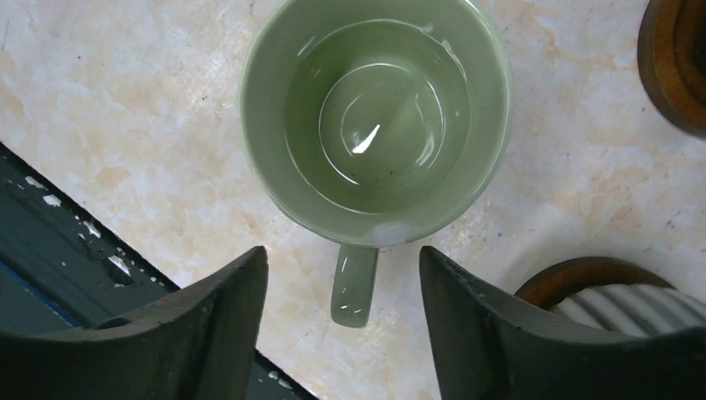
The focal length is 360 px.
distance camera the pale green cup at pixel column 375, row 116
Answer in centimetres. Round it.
Looks like 19 centimetres.

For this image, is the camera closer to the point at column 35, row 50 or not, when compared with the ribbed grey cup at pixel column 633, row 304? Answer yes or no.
no

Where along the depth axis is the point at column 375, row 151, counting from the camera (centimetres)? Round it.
Close to 19 centimetres.

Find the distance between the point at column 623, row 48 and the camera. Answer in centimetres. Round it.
It's 19 centimetres away.

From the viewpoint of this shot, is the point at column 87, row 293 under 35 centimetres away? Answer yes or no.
yes

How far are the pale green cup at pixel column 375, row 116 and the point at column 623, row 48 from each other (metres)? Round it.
Somewhere around 0.14 metres.

